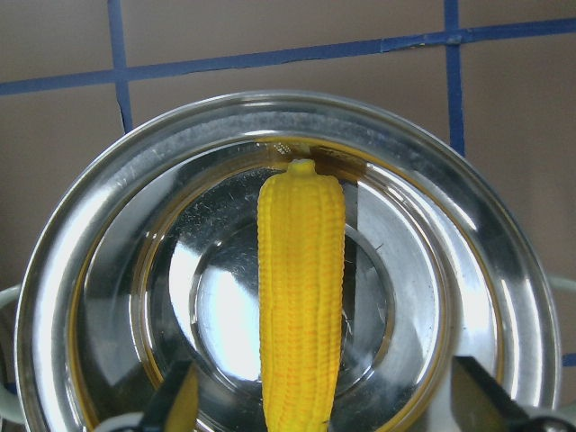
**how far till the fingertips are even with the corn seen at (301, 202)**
2.6 inches.

